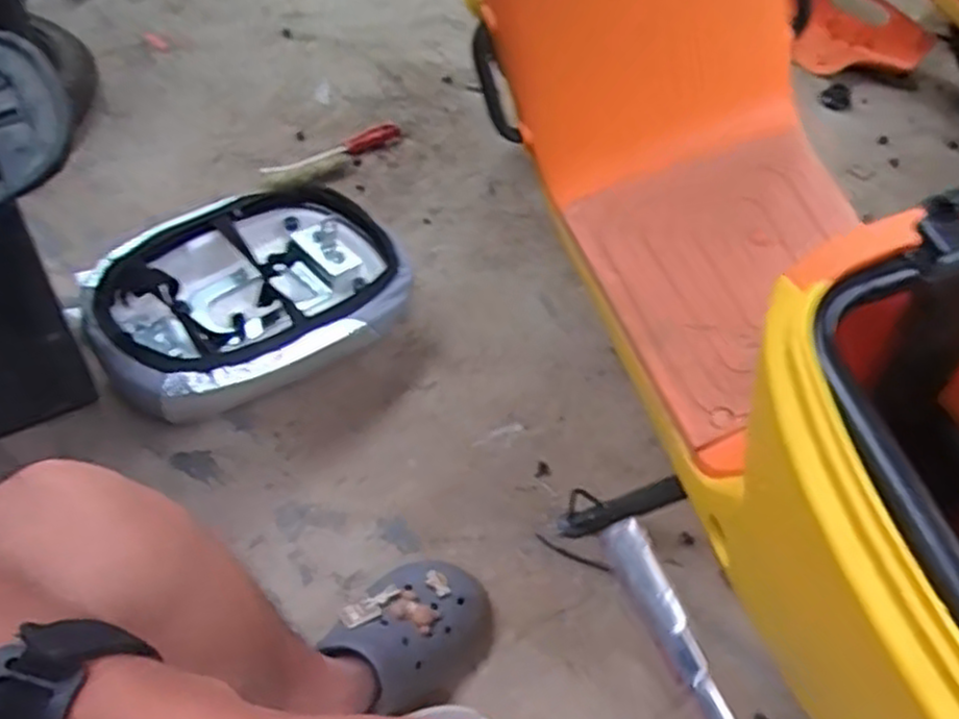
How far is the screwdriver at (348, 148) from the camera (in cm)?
118.4
